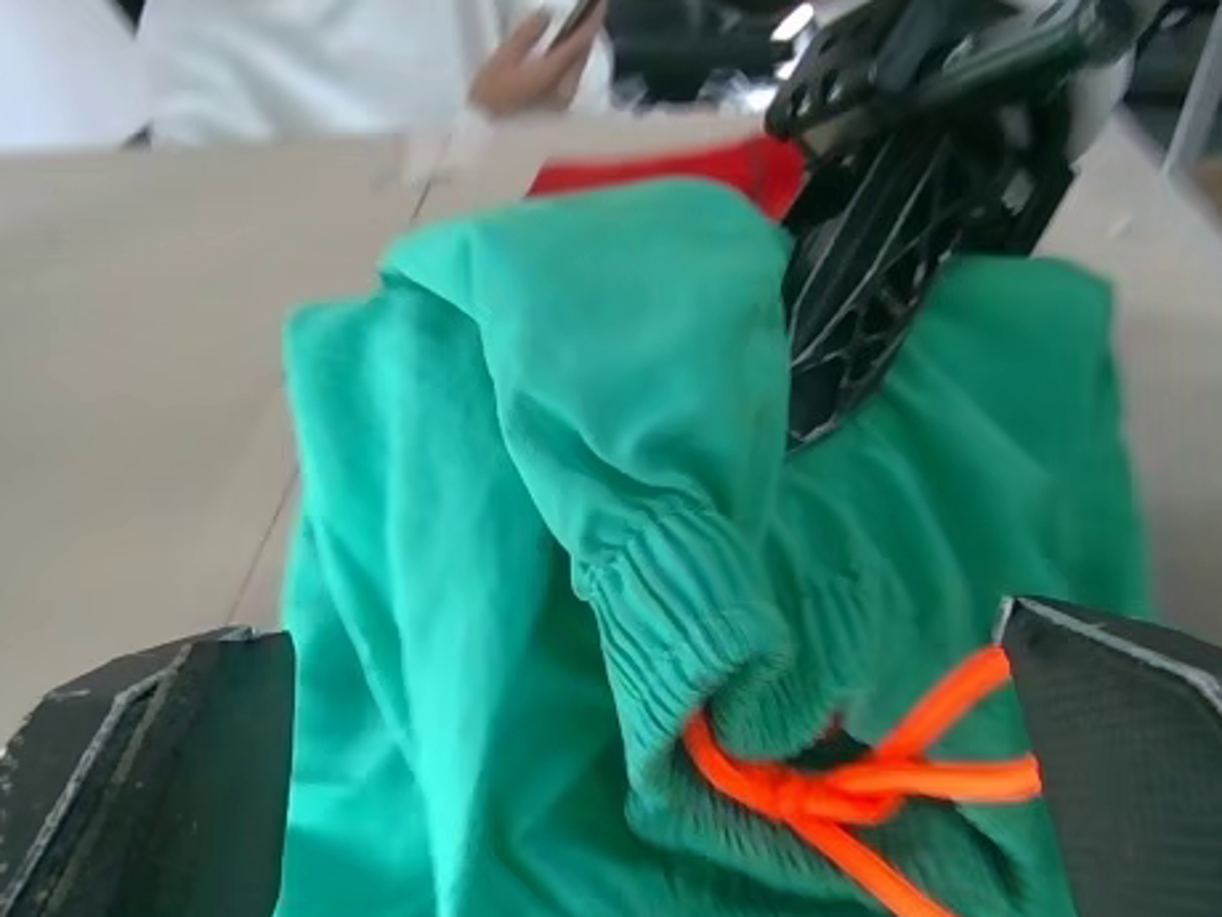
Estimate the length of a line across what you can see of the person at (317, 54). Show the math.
Physical span ≈ 40.2 cm
Edges: (144, 54), (609, 54)
Span in the image = 609 - 144 = 465 px
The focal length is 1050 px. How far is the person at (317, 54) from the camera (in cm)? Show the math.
Distance from the camera = focal length * physical span / span in the image = 1050 * 40.2 / 465 = 90.8 cm
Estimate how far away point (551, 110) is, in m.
0.93
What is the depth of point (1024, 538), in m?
0.20
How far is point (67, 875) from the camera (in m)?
0.06
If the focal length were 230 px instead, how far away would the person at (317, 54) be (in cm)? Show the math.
Distance from the camera = focal length * physical span / span in the image = 230 * 40.2 / 465 = 19.9 cm
